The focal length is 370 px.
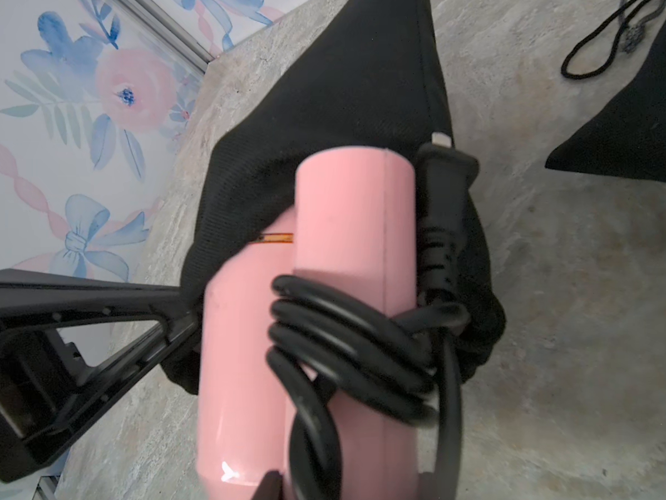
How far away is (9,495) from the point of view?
57.8cm

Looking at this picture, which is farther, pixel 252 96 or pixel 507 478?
pixel 252 96

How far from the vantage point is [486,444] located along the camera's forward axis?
0.736 feet

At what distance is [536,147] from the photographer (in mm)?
281

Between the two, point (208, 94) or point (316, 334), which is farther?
point (208, 94)

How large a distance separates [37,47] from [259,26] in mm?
340

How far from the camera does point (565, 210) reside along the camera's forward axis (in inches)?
9.84

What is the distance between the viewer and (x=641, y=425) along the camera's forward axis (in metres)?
0.182

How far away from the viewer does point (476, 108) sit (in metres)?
0.330

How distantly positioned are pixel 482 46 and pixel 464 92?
46 millimetres

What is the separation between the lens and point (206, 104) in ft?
2.435

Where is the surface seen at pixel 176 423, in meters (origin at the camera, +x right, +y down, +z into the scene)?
(-0.182, 0.191, 0.437)

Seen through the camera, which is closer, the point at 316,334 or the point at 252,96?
the point at 316,334

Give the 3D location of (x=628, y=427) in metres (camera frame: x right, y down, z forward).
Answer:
(0.159, 0.089, 0.185)

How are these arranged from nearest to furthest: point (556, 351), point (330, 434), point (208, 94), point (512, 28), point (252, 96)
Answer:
point (330, 434) < point (556, 351) < point (512, 28) < point (252, 96) < point (208, 94)

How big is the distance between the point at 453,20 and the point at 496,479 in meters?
0.390

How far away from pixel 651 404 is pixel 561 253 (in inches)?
3.76

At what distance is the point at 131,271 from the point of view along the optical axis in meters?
0.712

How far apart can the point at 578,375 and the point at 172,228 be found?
1.980 feet

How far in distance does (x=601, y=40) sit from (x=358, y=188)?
0.300 meters

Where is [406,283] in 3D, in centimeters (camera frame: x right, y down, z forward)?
(1.8, 0.8, 9.2)

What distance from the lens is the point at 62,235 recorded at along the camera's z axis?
64.1cm

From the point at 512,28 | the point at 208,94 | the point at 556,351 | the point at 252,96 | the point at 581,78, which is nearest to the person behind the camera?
the point at 556,351
